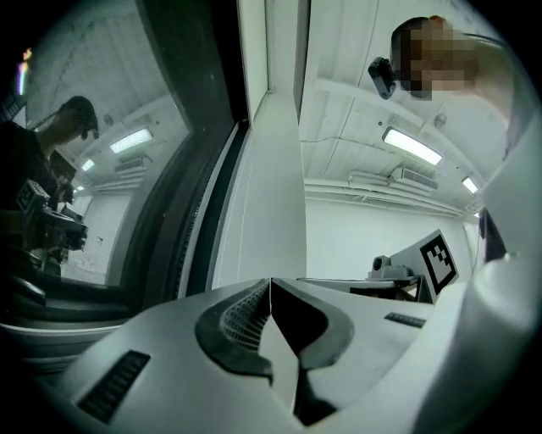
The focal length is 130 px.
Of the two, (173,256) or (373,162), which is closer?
(173,256)

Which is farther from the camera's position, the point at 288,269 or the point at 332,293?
the point at 288,269

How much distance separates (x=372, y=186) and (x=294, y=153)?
2187 mm

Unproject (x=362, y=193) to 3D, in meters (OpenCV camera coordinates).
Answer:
(1.568, -0.412, 1.936)

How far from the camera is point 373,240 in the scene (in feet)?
6.53

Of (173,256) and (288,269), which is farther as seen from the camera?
(288,269)

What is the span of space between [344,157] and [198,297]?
230.8 cm

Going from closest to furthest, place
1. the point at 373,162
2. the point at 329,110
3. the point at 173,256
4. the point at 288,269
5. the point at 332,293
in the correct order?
the point at 332,293, the point at 173,256, the point at 288,269, the point at 329,110, the point at 373,162

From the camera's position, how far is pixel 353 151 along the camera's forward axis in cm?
162.9

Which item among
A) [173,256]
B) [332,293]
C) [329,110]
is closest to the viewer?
[332,293]

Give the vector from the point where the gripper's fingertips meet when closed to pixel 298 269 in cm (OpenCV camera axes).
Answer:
(5.8, 7.5, 18.6)

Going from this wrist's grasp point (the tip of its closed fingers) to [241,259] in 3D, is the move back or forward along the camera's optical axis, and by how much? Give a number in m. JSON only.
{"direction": "forward", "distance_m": 0.204}

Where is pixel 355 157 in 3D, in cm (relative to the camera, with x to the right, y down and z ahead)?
(133.2, -95.9, 171.9)

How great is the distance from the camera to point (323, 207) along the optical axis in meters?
2.28

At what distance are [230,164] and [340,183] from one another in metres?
1.94

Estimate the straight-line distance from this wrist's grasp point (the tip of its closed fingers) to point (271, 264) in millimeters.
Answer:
207

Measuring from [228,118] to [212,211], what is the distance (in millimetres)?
383

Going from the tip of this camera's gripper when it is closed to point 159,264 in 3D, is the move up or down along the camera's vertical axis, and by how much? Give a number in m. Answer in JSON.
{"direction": "down", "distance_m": 0.034}

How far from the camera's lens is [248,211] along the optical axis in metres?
0.37

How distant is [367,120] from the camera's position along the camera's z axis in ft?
3.80

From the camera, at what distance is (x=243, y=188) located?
16.14 inches

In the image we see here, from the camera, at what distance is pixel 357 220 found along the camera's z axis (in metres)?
2.15

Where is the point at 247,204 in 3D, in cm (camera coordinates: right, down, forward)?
(-7.2, -3.9, 38.3)

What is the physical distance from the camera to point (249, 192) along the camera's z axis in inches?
15.82

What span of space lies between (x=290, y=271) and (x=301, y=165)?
35.9 centimetres

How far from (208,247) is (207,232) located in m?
0.04

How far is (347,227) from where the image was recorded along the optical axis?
6.932 feet
